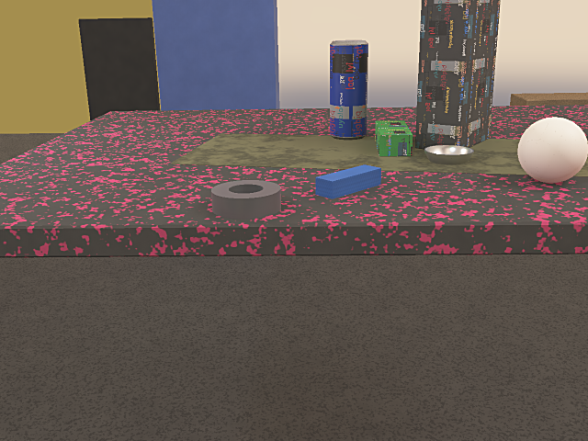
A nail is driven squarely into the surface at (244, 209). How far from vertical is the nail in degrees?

About 90°

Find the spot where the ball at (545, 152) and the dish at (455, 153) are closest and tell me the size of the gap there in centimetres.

About 7.2 cm

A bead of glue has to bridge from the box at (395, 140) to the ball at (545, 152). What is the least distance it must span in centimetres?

About 14.4 cm

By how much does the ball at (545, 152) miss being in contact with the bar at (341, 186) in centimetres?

About 14.1 cm

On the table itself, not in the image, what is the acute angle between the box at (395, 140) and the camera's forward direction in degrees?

About 5°

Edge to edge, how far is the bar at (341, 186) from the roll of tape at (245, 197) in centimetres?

About 4.6 cm

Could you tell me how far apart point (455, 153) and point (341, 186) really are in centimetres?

About 22.4 cm

